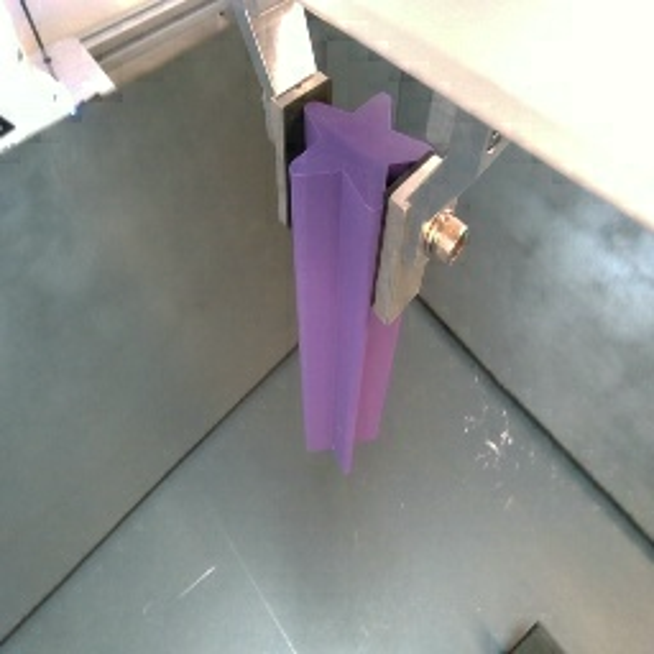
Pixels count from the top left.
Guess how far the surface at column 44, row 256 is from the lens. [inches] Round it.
The surface at column 44, row 256 sits about 11 in away.

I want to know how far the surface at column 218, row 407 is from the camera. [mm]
The camera is 350 mm from the surface at column 218, row 407.

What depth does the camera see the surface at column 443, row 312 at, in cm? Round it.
Looks like 40 cm.

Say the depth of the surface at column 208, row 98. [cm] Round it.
Depth: 32 cm.

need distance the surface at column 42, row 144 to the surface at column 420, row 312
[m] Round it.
My estimate is 0.33 m.

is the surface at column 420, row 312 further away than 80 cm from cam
No.

